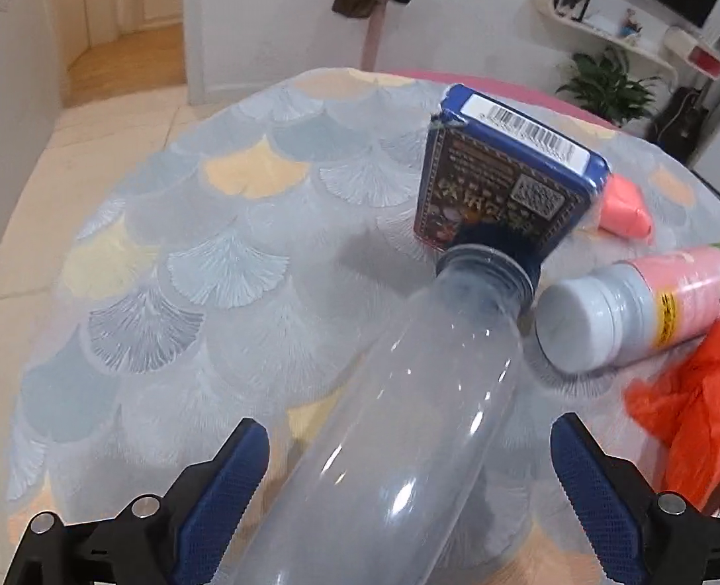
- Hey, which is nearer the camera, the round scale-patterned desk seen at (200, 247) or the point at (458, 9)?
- The round scale-patterned desk seen at (200, 247) is in front.
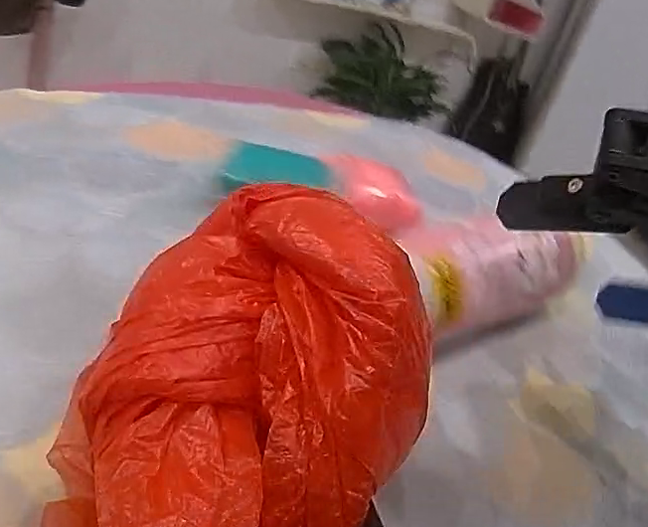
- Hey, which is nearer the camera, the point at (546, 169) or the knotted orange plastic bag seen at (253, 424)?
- The knotted orange plastic bag seen at (253, 424) is in front.
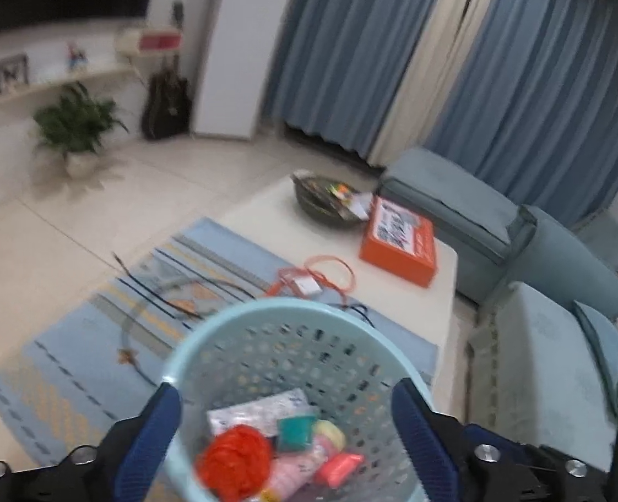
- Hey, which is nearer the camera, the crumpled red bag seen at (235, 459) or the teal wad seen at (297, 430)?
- The crumpled red bag is in front.
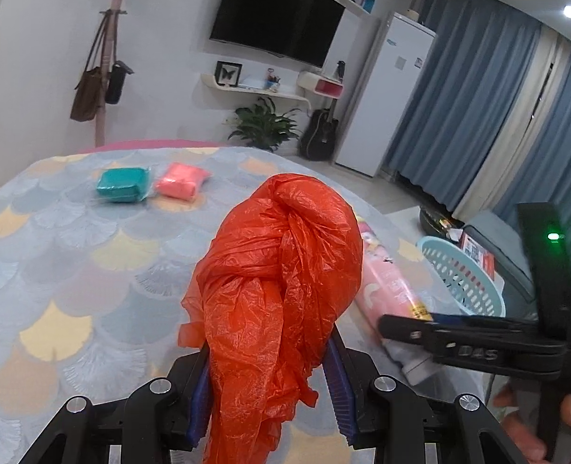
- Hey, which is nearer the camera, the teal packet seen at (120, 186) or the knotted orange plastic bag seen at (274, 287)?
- The knotted orange plastic bag is in front.
